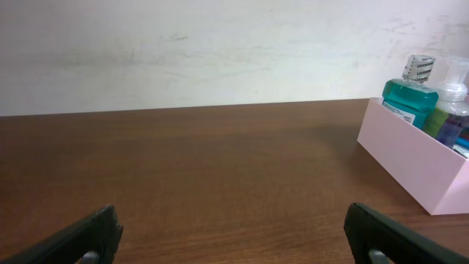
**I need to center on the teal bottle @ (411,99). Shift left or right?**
right

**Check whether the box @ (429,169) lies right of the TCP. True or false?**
true

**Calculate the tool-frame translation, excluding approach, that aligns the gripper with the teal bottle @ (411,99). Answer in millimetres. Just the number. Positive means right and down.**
265, 39

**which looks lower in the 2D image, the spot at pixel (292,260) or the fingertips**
the spot at pixel (292,260)

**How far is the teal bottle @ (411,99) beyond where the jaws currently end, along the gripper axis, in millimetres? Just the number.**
270

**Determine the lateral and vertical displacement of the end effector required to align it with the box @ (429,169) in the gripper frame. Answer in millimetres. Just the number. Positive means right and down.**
258, 109

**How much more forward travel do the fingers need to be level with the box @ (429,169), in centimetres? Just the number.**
19.0

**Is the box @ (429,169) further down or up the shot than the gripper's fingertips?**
up

